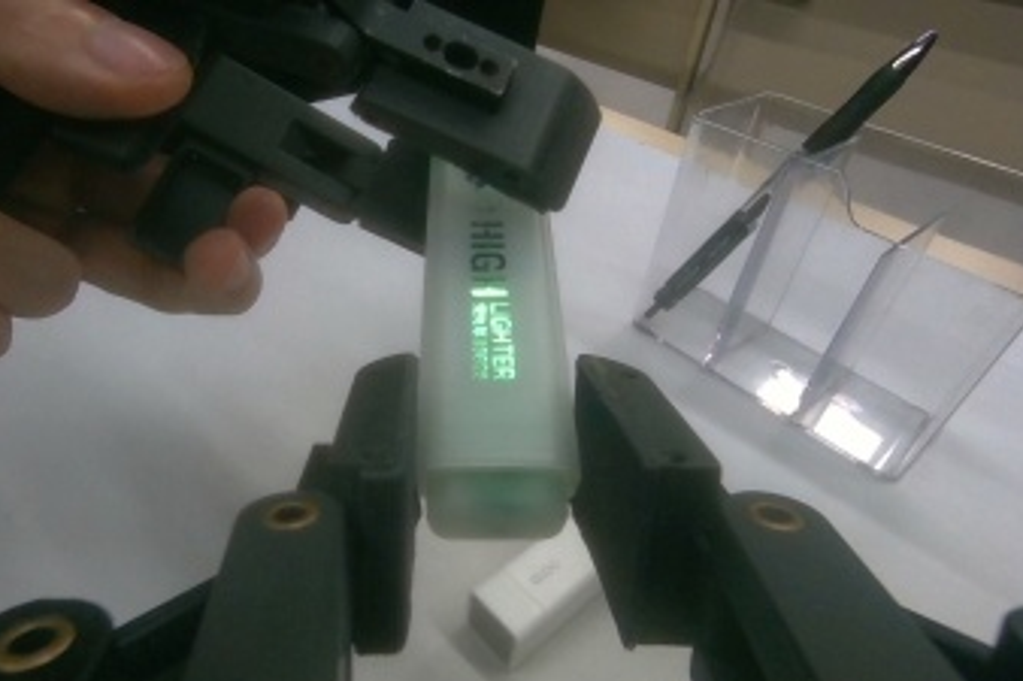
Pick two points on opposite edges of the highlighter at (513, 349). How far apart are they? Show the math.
Actual span ≈ 2.0 cm
Edges: (422, 349), (564, 349)
Span in pixels = 564 - 422 = 142 px
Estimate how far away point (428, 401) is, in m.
0.085
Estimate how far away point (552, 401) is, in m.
0.085
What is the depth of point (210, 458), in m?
0.237
